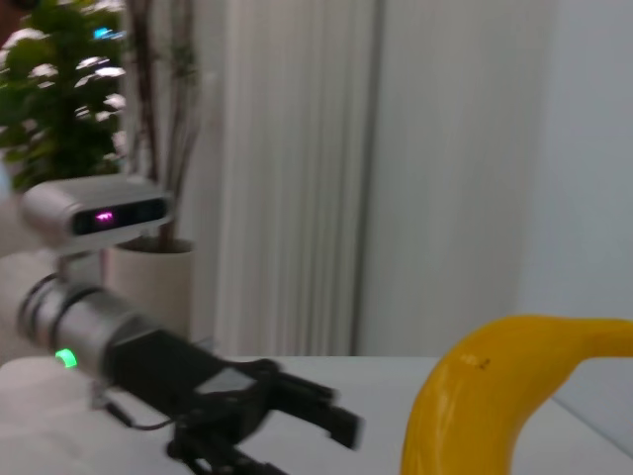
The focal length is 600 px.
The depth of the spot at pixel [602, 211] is 65 cm.
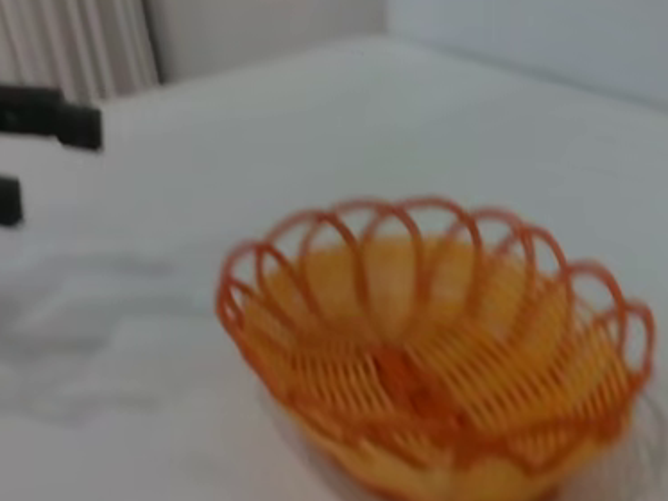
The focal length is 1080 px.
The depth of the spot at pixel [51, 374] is 43 cm.
